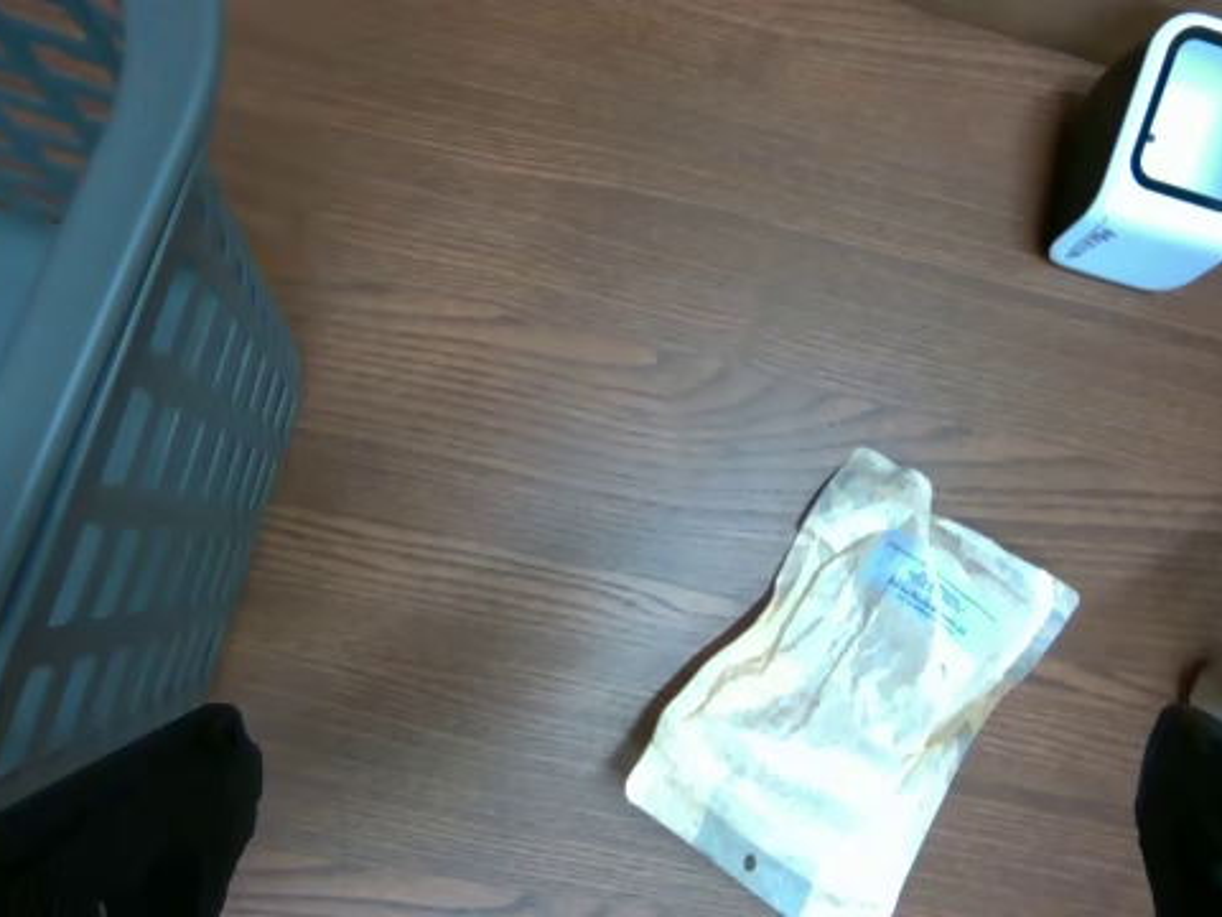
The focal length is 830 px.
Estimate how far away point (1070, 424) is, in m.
0.487
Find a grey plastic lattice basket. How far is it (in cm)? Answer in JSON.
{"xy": [72, 365], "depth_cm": 16.0}
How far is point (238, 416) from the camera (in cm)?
31.3
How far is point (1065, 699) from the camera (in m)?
0.463
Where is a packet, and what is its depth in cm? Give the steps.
Pixel: (813, 739)
Edge pixels: (754, 624), (955, 768)
Span in the image = sqrt((955 - 754)**2 + (768 - 624)**2) = 247 px
Actual span ~ 12.3 cm
Depth = focal length * actual span / span in the image = 830 * 12.3 / 247 = 41.3 cm
